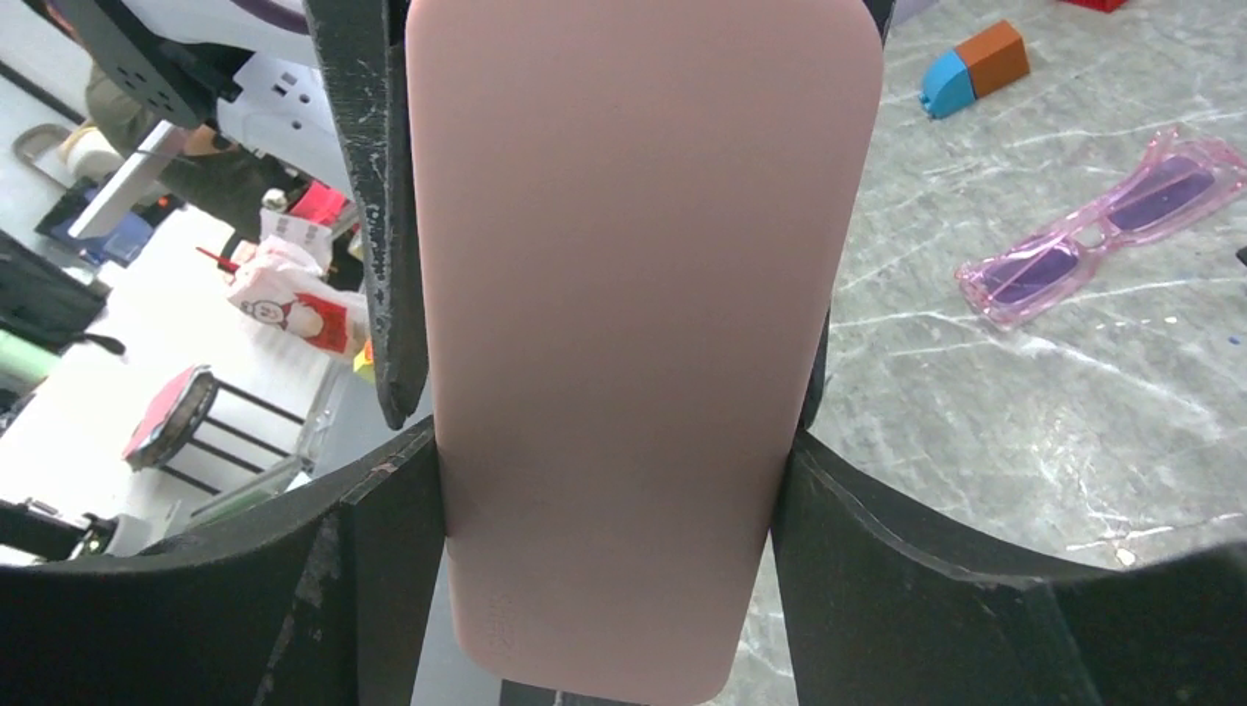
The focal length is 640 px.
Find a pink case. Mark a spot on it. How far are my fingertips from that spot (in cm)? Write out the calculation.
Where the fingertips would meet: at (610, 430), depth ≈ 14.9 cm
Pink case: at (643, 131), depth ≈ 8.5 cm
Ahead = object depth - fingertip depth = 8.5 - 14.9 = -6.4 cm
Right of the fingertips ≈ 0.7 cm
Down from the fingertips ≈ -4.8 cm
Distance = √(ahead² + right² + down²) = √((-6.4)² + 0.7² + (-4.8)²) = 8.0 cm
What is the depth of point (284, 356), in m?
2.377
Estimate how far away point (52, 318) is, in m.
2.184
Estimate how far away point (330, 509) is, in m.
0.087
